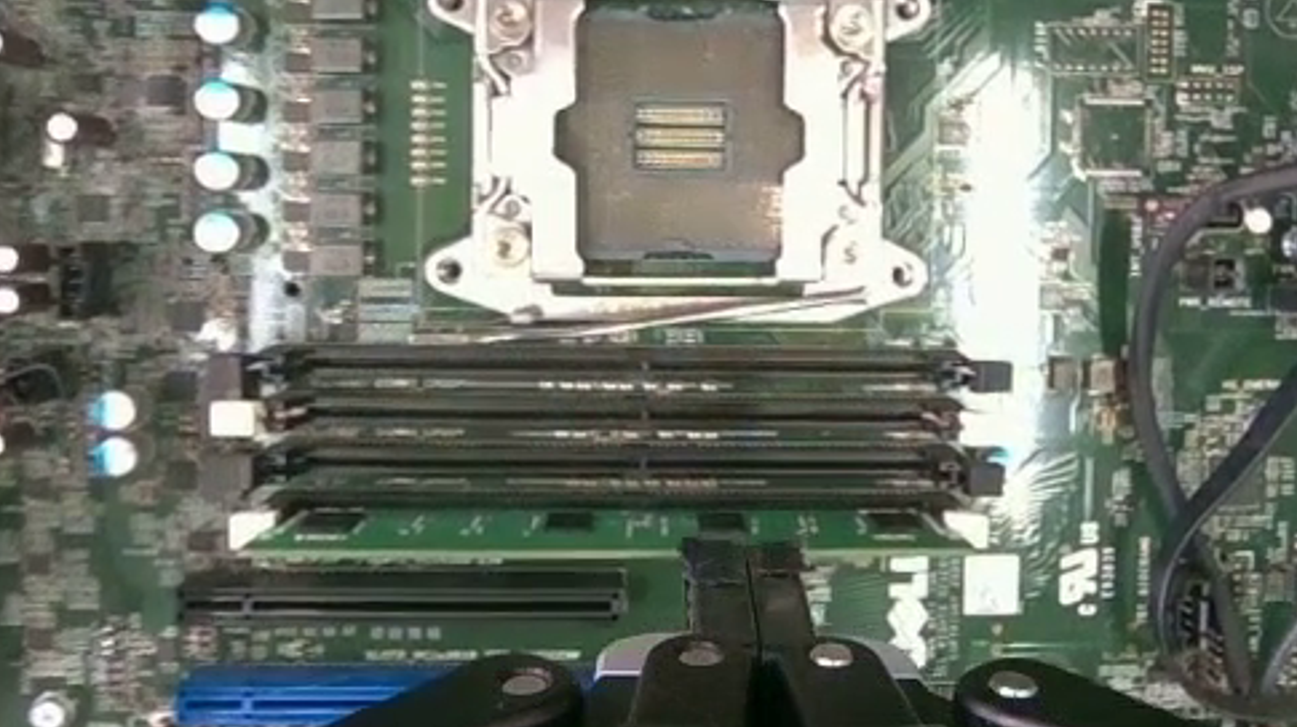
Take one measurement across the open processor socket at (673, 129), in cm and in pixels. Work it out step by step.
Real span ≈ 8.3 cm
Edges: (477, 129), (881, 129)
Apparent span = 881 - 477 = 404 px
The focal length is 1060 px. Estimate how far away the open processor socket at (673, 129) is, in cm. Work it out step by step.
Depth = focal length * real span / apparent span = 1060 * 8.3 / 404 = 21.8 cm
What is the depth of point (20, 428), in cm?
21.4
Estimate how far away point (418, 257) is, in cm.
22.0
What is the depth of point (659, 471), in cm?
22.1
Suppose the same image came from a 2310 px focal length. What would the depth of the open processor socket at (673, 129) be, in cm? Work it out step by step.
Depth = focal length * real span / apparent span = 2310 * 8.3 / 404 = 47.5 cm
